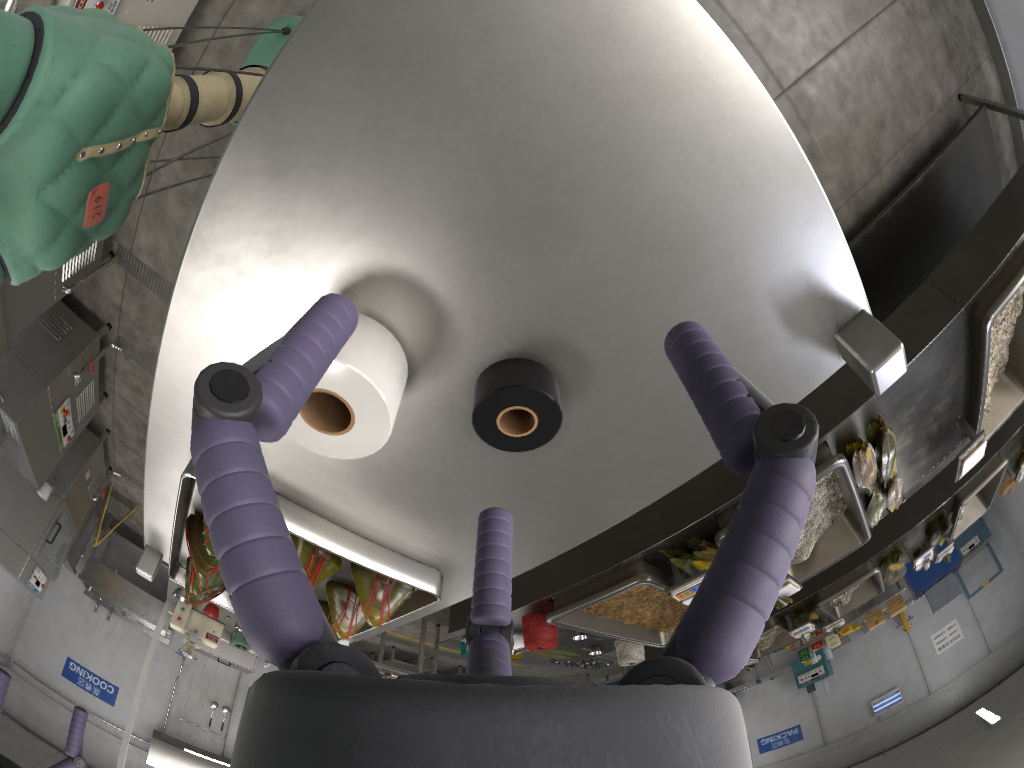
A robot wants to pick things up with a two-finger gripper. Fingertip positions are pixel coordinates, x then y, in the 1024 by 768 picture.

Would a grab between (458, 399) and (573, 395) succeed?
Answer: Yes

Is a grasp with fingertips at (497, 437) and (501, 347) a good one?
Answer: Yes

